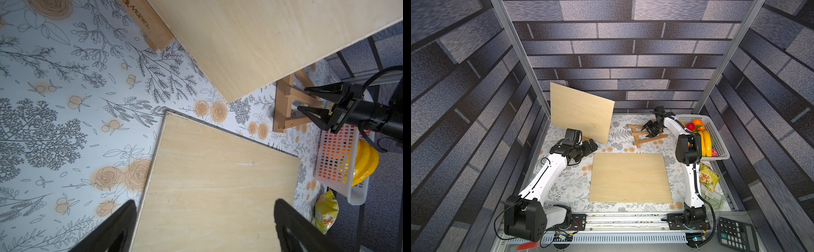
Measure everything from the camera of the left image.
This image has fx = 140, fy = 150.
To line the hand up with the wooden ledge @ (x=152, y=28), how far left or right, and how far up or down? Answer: 0.059 metres to the left, then 0.107 metres up.
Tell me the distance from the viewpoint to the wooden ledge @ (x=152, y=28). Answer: ~0.162 metres.
